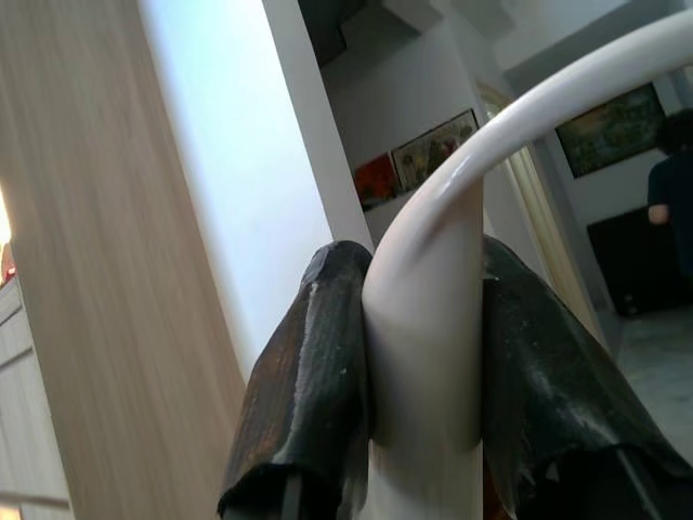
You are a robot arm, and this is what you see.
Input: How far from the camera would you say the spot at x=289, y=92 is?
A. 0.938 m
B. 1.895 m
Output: A. 0.938 m
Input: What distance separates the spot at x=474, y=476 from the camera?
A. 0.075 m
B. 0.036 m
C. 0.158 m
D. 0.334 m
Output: A. 0.075 m
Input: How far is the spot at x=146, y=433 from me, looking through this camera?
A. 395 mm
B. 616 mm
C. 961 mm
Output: C. 961 mm
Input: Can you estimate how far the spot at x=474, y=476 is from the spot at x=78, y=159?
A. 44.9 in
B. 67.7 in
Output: A. 44.9 in
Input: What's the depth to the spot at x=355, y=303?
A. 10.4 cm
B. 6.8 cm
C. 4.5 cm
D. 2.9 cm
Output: B. 6.8 cm
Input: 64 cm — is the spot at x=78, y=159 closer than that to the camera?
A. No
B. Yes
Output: A. No
